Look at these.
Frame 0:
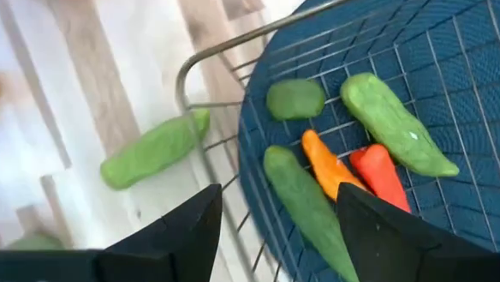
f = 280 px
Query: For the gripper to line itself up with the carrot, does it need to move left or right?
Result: right
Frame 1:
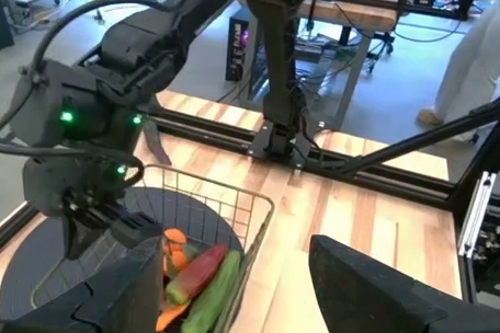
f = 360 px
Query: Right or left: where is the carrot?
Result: left
